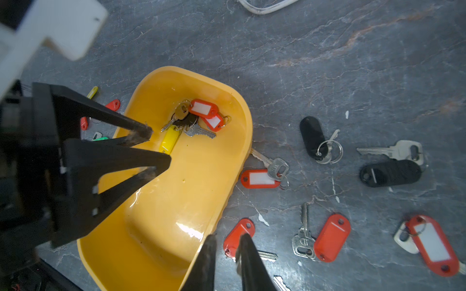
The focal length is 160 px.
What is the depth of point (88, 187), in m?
0.10
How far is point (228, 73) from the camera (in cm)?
24.5
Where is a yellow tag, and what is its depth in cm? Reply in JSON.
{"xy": [172, 134], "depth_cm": 25.1}
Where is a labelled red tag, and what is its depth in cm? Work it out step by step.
Pixel: (245, 226)
Edge pixels: (225, 254), (251, 221)
Size in the image = √((251 − 225)² + (254 − 221)²) = 42 px
True size ≈ 5.2 cm
Depth = focal length × true size ÷ size in the image = 160 × 5.2 ÷ 42 = 19.8 cm
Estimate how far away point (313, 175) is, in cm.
19.0
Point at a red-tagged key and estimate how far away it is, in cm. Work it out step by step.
Pixel: (335, 231)
Edge pixels: (320, 259), (344, 216)
Size in the image = √((344 − 320)² + (259 − 216)²) = 49 px
True size ≈ 4.9 cm
Depth = focal length × true size ÷ size in the image = 160 × 4.9 ÷ 49 = 16.0 cm
